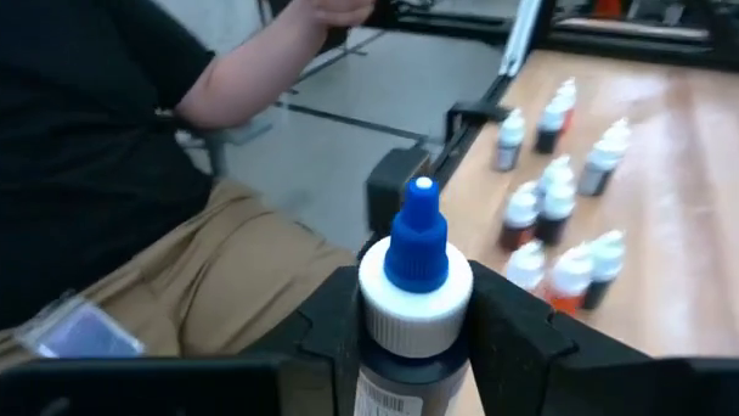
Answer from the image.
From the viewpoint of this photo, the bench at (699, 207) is 282 mm away.
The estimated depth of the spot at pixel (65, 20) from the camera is 399 mm.
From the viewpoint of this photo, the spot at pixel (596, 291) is 209 mm away.
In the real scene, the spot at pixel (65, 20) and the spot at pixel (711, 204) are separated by 597 mm, point to point.
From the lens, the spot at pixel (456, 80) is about 2455 mm away.
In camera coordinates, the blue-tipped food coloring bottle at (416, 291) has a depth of 87 mm.
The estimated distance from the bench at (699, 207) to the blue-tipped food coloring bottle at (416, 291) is 300 mm.
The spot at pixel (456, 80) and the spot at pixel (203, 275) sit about 2279 mm from each other.
